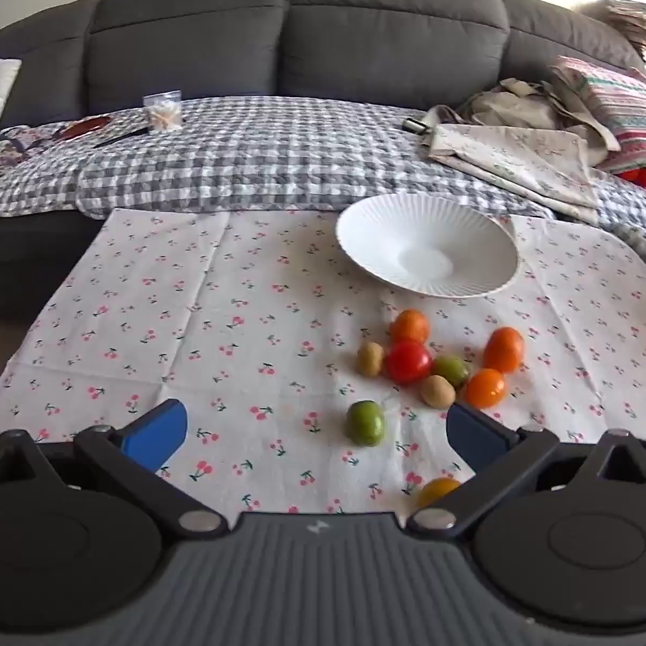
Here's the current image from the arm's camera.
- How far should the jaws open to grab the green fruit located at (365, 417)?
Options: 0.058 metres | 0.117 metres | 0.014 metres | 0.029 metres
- 0.029 metres
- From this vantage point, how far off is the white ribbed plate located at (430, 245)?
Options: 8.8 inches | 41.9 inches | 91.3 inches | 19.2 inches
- 19.2 inches
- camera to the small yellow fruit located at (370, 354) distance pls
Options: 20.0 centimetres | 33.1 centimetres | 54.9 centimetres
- 33.1 centimetres
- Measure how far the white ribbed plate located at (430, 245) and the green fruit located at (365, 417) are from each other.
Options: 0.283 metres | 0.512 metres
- 0.283 metres
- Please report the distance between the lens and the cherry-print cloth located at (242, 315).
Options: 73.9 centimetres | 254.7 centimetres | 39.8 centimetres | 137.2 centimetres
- 39.8 centimetres
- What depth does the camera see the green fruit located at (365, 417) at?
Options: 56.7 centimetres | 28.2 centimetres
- 28.2 centimetres
